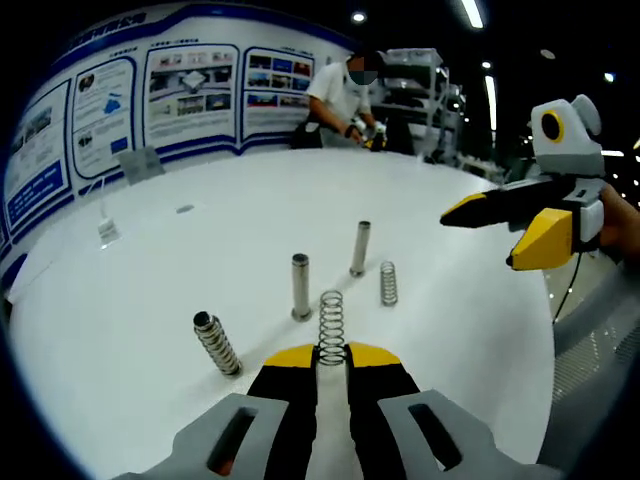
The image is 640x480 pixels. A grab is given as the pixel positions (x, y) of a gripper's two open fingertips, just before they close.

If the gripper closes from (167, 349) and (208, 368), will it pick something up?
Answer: No

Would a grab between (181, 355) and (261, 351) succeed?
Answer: Yes

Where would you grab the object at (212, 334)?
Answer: [[184, 352], [258, 348]]

